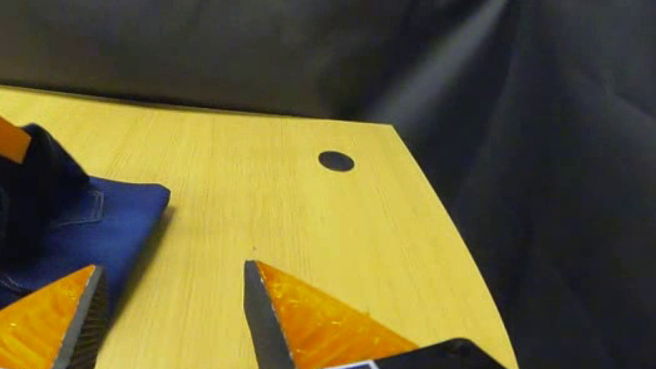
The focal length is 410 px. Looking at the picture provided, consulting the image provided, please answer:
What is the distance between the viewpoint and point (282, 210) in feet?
1.59

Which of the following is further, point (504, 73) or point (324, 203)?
point (504, 73)

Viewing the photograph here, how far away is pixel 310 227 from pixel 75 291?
1.177 feet

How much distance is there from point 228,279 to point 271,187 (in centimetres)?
17.3

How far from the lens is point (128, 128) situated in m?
0.55

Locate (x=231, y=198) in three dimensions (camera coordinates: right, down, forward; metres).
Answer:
(-0.114, 0.021, 0.477)

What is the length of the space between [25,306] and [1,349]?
26mm

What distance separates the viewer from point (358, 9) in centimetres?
58.6

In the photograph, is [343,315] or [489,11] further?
[489,11]

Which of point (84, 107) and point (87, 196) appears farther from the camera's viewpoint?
point (84, 107)

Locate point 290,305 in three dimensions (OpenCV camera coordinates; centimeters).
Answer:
(-0.9, 4.5, 12.8)

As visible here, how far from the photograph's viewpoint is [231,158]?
1.799 ft

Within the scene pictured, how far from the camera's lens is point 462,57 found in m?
0.70

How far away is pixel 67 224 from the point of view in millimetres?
331

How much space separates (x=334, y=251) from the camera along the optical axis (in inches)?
17.36

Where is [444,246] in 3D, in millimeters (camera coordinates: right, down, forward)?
(144, 88, 472)

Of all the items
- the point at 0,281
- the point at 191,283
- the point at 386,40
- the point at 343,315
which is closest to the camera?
the point at 343,315

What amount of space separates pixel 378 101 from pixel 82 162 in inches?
20.03

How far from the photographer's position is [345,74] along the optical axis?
2.168 feet

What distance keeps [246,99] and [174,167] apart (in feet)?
0.70

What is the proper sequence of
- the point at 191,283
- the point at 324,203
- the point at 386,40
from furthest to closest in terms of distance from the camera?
the point at 386,40 > the point at 324,203 > the point at 191,283

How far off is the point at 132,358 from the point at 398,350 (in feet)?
0.85

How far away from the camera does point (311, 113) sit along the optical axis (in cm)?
69.8
